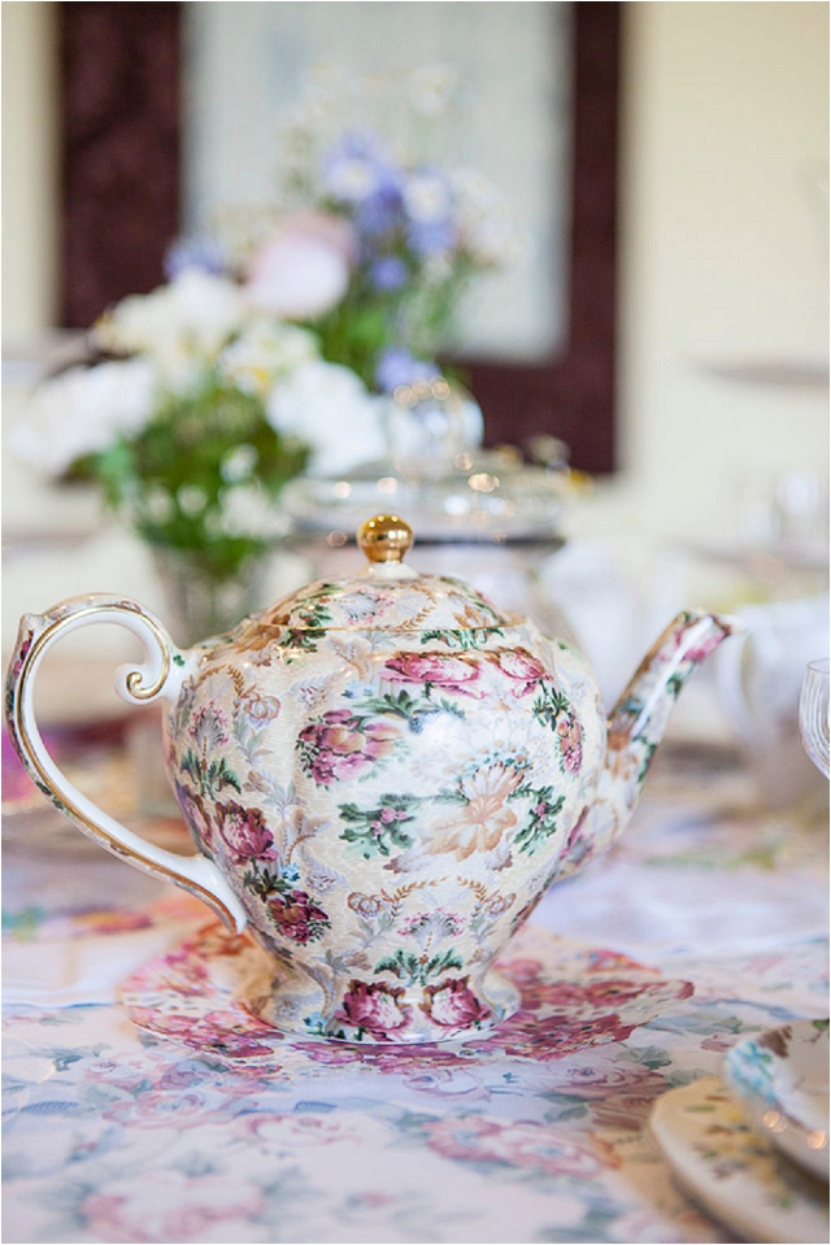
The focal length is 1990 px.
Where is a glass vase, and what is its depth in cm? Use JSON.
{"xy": [208, 595], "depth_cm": 109.5}
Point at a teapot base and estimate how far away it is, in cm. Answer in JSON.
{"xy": [381, 1006], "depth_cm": 66.5}
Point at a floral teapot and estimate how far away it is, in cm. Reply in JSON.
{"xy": [375, 780], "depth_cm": 63.1}
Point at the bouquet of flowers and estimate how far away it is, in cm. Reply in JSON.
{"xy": [199, 418], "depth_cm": 111.9}
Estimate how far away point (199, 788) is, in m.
0.657
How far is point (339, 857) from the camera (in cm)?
63.8
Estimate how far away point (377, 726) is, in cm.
63.3
